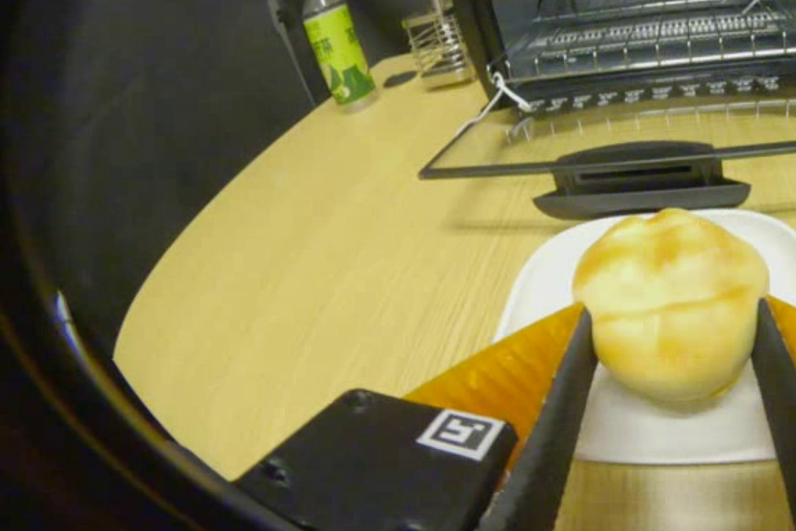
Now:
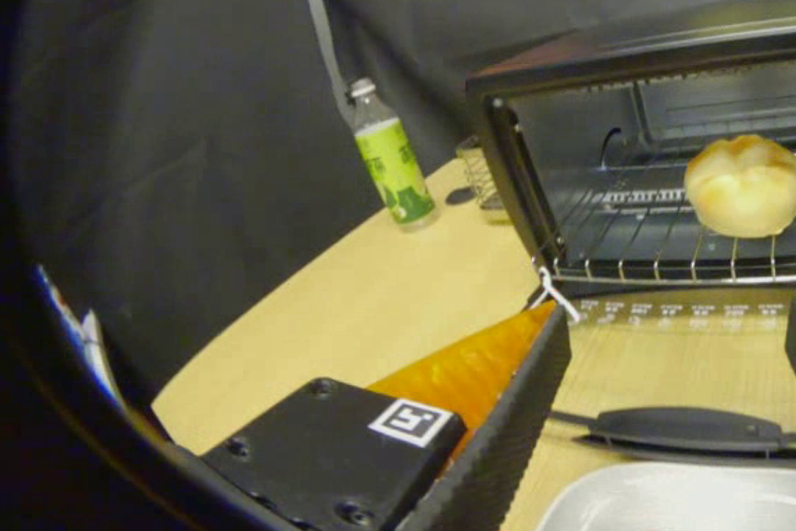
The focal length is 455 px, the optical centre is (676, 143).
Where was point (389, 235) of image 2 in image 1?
[331, 120]
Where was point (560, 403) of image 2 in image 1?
[512, 191]
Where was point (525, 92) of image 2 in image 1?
out of view
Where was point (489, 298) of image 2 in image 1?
[436, 138]
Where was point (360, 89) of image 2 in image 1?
out of view
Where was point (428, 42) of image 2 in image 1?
out of view
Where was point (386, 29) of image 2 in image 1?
out of view
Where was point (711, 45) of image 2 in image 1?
out of view
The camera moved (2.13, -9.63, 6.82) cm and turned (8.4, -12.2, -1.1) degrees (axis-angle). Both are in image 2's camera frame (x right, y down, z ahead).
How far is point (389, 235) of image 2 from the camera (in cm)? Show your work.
In image 1: (331, 120)
Lens distortion: too large to triangulate
Estimated depth ~ 47.5 cm
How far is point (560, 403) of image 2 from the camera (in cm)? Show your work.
In image 1: (512, 191)
Lens distortion: too large to triangulate
Estimated depth ~ 21.4 cm
